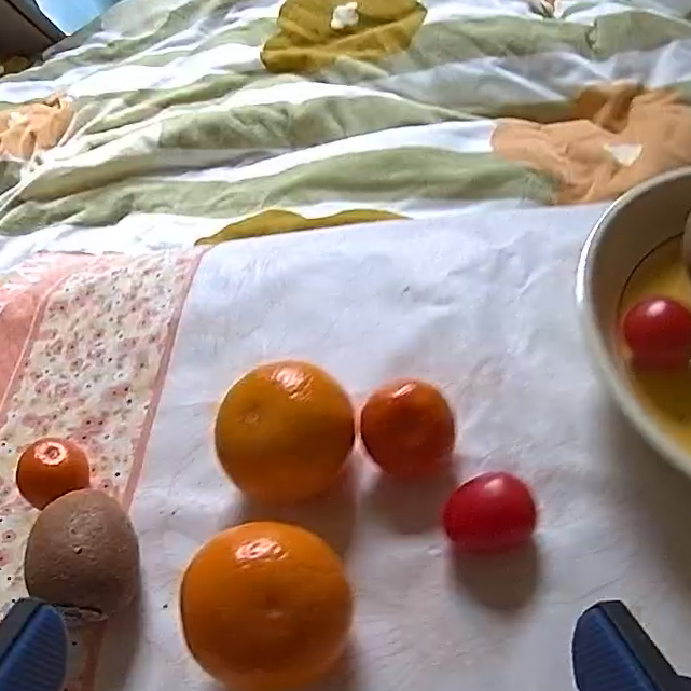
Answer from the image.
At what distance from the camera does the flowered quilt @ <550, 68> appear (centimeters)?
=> about 65.1 centimeters
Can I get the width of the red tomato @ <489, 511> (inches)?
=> about 1.3 inches
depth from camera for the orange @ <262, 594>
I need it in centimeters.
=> about 20.6 centimeters
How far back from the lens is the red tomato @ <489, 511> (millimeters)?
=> about 227 millimeters
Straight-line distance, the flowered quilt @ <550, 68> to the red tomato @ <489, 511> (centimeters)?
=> about 65.1 centimeters
